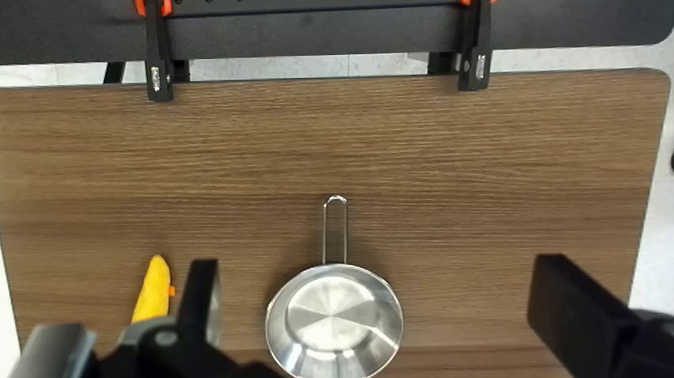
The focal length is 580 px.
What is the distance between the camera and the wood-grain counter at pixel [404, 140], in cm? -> 53.9
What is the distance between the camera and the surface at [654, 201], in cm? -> 134.0
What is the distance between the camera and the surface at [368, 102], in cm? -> 52.3
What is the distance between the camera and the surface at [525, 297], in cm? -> 60.6
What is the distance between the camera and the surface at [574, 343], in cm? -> 14.5
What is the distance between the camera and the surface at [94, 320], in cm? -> 57.0
